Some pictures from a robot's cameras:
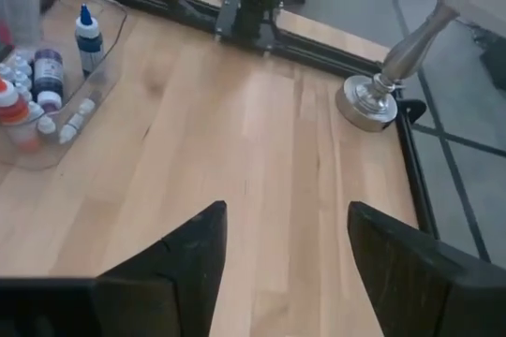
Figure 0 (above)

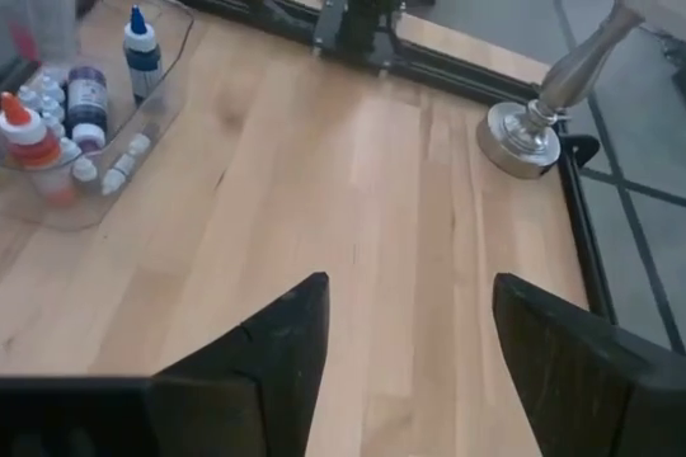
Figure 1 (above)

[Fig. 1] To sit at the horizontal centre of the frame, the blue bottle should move right.
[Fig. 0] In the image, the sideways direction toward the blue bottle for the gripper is left.
